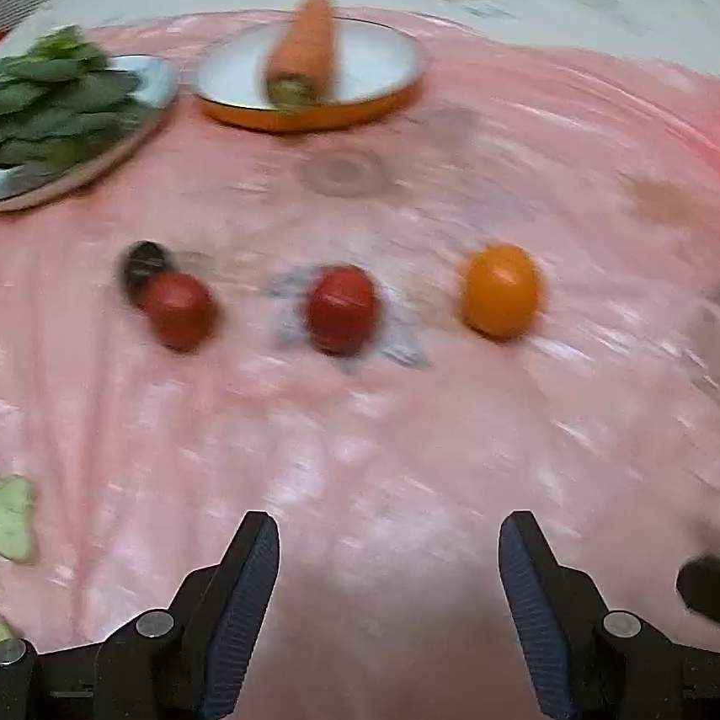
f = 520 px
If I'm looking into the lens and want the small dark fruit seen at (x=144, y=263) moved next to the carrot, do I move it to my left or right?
Left.
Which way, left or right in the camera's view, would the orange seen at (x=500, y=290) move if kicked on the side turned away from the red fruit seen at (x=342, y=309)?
Left.
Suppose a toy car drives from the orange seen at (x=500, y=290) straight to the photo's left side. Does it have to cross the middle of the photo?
Yes.
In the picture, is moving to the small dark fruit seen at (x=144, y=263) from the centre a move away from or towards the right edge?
Away from.
